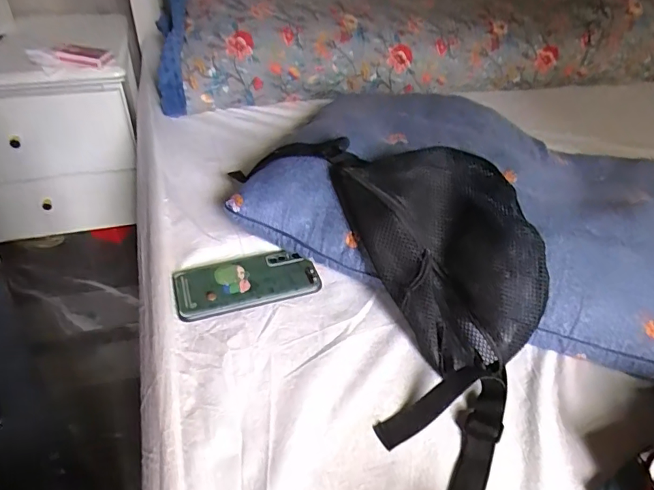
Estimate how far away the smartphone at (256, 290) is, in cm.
56.7
